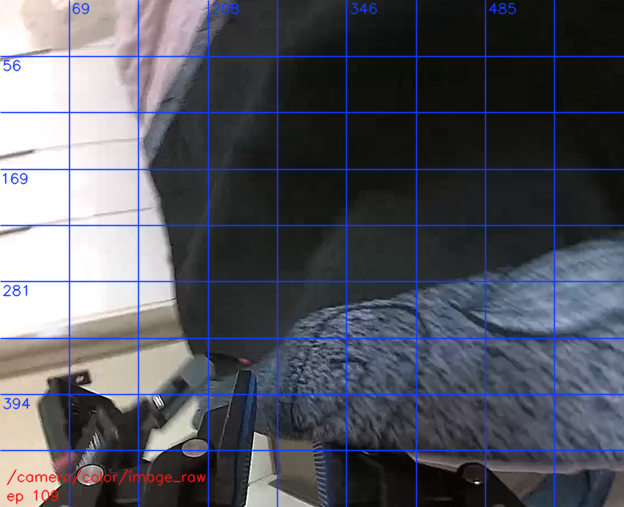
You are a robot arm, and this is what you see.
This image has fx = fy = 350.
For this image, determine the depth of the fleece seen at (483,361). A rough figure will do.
Approximately 74 mm.
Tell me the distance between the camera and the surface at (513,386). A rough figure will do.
Approximately 67 mm.
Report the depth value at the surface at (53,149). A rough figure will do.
Approximately 985 mm.
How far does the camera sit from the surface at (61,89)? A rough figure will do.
Approximately 1079 mm.
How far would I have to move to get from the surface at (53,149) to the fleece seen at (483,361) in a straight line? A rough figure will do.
Approximately 1417 mm.
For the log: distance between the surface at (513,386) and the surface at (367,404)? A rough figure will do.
Approximately 39 mm.
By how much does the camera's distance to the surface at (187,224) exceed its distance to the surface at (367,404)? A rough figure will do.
Approximately 222 mm.
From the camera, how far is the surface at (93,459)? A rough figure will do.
Approximately 119 mm.
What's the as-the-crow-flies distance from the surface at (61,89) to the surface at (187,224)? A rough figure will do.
Approximately 1410 mm.
